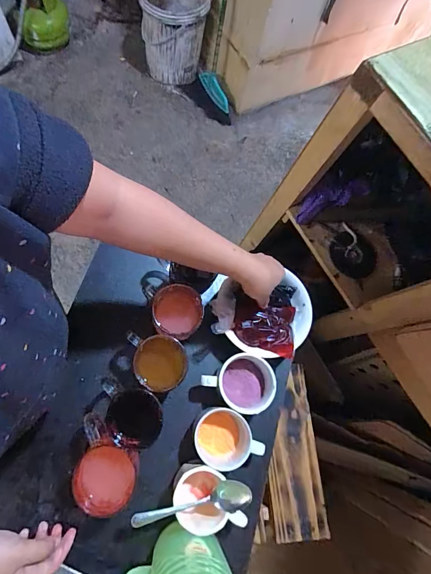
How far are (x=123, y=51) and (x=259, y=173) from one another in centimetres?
87.1

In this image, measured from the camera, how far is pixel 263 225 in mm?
831

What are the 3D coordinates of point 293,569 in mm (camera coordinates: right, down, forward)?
(170, 645, 889)

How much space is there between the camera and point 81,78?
141.0 cm

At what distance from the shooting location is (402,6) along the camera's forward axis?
4.490 feet

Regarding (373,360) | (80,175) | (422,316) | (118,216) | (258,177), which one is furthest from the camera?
(258,177)

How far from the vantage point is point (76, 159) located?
27.5 cm

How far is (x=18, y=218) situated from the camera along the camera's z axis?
0.236 meters

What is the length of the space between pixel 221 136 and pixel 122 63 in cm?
58.3

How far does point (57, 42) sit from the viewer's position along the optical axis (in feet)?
4.348

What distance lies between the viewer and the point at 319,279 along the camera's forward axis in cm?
91.3

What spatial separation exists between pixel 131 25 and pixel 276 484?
185.2cm

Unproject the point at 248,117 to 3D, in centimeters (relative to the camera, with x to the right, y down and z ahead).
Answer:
(14.0, -79.6, 153.6)

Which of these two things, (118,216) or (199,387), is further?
(199,387)

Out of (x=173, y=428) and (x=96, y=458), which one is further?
(x=173, y=428)

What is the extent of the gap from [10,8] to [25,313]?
161.9 cm

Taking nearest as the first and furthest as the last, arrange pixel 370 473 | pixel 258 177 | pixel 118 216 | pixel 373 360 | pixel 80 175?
pixel 80 175 < pixel 118 216 < pixel 373 360 < pixel 370 473 < pixel 258 177

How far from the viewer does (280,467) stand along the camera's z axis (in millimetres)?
681

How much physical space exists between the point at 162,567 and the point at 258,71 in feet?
5.186

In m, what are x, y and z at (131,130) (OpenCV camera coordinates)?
(-0.390, -0.717, 1.452)

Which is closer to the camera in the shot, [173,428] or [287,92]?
[173,428]

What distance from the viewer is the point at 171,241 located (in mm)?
399

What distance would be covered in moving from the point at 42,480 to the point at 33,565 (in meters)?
0.128
